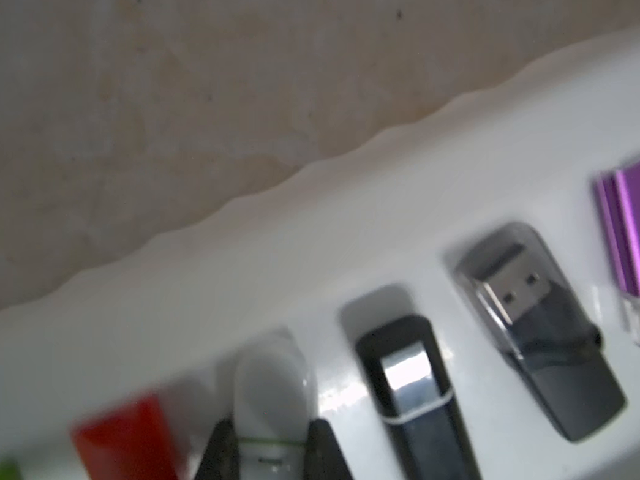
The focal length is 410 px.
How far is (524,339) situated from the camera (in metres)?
0.097

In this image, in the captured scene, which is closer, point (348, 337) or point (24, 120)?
point (24, 120)

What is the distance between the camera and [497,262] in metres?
0.095

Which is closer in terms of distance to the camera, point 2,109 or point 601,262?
point 2,109

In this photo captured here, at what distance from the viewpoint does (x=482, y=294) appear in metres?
0.095

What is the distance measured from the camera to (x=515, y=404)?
11.2 centimetres

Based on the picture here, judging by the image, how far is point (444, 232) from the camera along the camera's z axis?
93mm

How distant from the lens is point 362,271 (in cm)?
9.0

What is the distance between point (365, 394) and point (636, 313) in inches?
2.59

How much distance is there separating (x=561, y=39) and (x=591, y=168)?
0.027 metres

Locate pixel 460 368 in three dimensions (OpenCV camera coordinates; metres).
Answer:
(0.033, 0.029, 0.105)

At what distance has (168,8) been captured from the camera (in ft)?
0.244

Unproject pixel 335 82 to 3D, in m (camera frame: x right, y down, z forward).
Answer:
(0.003, -0.031, 0.084)

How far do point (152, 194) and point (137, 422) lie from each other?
4.7 centimetres

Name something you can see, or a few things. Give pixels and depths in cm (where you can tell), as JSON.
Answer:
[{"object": "storage box", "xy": [345, 231]}, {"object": "dark grey drive", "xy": [536, 341], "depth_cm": 9.7}, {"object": "black drive", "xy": [422, 428], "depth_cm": 9.5}, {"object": "red drive", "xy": [137, 466], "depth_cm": 9.2}]

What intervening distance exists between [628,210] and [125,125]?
10.8 cm

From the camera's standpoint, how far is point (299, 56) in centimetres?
8.1
